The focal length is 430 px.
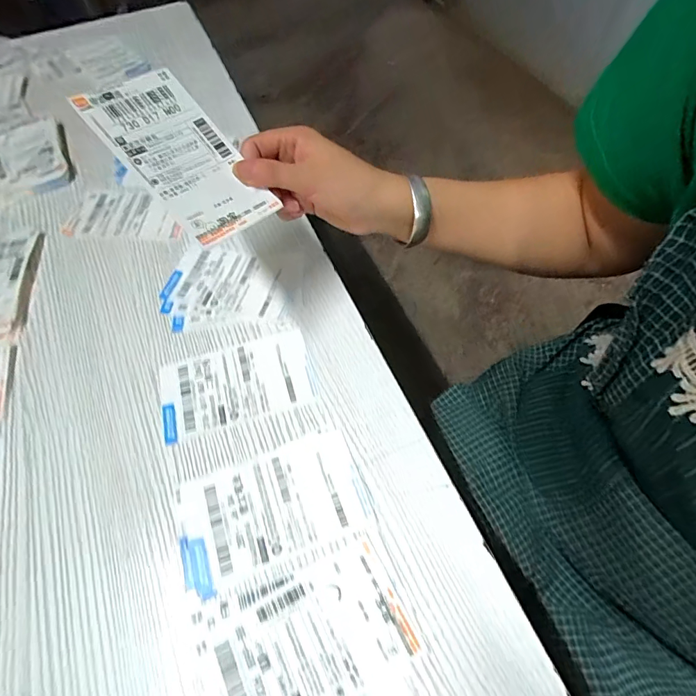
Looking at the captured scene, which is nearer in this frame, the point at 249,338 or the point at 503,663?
the point at 503,663

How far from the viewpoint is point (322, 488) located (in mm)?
324

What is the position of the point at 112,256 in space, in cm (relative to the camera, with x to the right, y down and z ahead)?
(-24.7, -9.6, 45.7)

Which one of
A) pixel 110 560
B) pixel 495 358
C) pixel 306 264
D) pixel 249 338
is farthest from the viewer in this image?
pixel 495 358

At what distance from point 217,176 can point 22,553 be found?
304 mm

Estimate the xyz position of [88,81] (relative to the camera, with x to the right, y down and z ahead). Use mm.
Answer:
(-375, -385, 628)

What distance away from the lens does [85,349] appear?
1.306ft

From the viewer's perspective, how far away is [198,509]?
0.32 m

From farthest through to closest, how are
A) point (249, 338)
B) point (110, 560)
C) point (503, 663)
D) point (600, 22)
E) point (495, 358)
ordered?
point (600, 22), point (495, 358), point (249, 338), point (110, 560), point (503, 663)

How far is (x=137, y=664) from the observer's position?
0.27m

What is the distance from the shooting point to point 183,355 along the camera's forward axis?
1.270ft

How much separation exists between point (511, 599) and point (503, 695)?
0.170ft

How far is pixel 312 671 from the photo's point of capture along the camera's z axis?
26.8 centimetres

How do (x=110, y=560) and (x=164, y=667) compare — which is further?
(x=110, y=560)

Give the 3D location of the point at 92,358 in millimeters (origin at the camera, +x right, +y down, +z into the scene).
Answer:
(-231, 9, 392)

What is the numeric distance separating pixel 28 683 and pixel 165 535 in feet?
0.35

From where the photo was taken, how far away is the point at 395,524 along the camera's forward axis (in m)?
0.31

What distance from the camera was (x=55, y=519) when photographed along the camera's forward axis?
1.055ft

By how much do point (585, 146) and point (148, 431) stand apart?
1.299 feet

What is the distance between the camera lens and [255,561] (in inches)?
11.81

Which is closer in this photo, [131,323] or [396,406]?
[396,406]

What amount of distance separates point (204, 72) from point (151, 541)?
0.68 meters

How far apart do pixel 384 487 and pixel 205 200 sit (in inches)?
9.54
